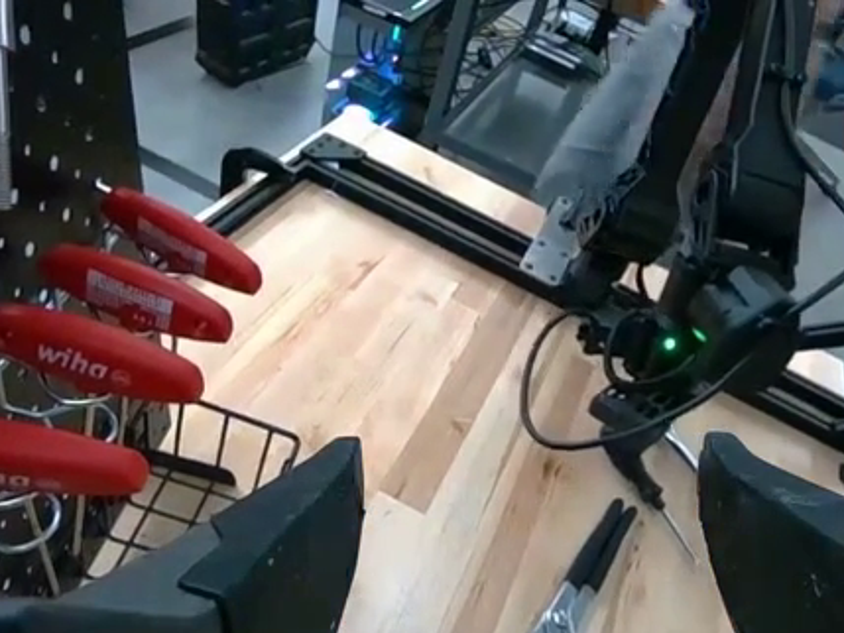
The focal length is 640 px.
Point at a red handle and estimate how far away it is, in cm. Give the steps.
Pixel: (67, 345)
Edge pixels: (80, 389), (103, 322)
Apparent size = √((103 - 80)² + (389 - 322)²) = 71 px
Physical size ≈ 2.6 cm
Distance = focal length · physical size / apparent size = 640 · 2.6 / 71 = 23.4 cm
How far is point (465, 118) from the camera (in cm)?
229.1
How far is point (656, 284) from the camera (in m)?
0.843
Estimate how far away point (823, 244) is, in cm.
294.0
